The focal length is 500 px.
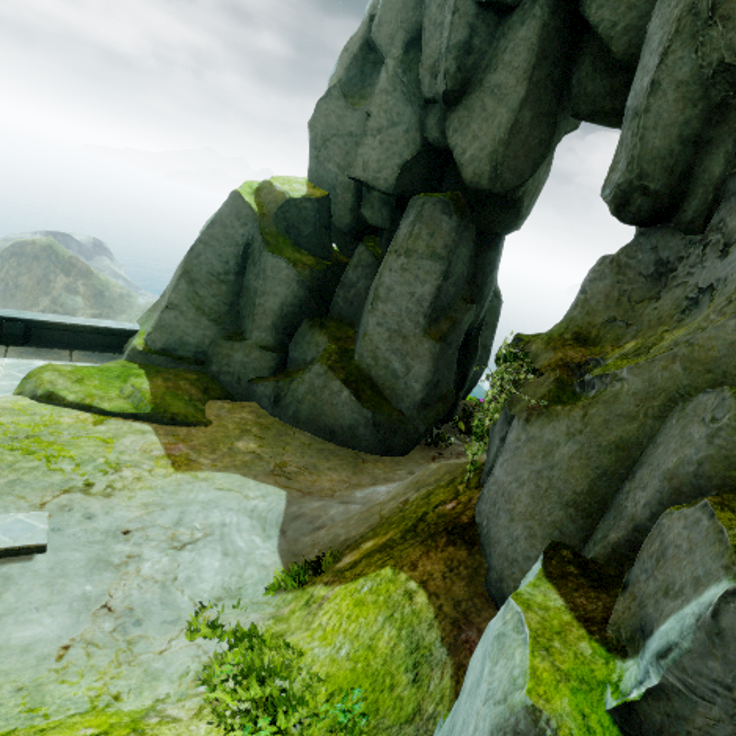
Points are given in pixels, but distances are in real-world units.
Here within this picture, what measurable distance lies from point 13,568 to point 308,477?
5076 millimetres

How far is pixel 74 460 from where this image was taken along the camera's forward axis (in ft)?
32.1

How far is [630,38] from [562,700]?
34.6ft

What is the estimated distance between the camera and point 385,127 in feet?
43.9

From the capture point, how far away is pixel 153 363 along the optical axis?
1484 cm

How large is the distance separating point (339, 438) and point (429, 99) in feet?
29.3

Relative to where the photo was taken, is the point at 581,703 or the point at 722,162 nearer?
the point at 581,703

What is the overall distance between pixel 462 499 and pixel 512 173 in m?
8.23

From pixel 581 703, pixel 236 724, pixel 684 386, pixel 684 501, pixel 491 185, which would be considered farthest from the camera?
pixel 491 185

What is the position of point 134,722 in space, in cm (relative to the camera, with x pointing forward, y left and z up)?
(534, 223, -343)

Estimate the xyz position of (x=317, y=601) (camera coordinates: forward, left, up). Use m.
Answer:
(6.73, 0.61, -2.99)

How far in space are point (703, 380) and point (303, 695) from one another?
509 centimetres

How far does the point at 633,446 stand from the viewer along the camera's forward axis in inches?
188

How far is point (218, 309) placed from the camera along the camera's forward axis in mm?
15056

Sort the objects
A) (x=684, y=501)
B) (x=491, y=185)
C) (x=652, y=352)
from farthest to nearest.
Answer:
(x=491, y=185), (x=652, y=352), (x=684, y=501)

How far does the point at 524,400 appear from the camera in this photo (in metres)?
6.45

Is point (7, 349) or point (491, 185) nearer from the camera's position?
point (491, 185)

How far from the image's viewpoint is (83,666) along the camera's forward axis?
20.2 ft

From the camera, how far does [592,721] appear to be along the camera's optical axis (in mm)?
2654

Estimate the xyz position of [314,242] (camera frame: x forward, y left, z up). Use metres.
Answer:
(15.70, 1.59, 3.95)

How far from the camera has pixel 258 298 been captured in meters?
14.6

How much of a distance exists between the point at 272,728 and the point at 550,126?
11973 mm

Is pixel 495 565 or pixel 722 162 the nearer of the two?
pixel 495 565
